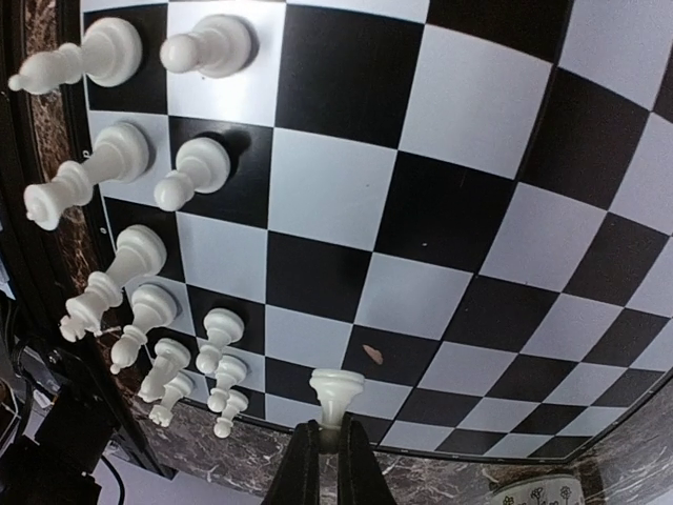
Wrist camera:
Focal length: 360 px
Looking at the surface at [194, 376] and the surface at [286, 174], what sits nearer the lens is the surface at [286, 174].
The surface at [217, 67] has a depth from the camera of 7.3 cm.
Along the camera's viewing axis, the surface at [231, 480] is 33.2 cm out.
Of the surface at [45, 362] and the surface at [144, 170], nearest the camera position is the surface at [144, 170].
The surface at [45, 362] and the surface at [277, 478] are 28.7 cm apart.
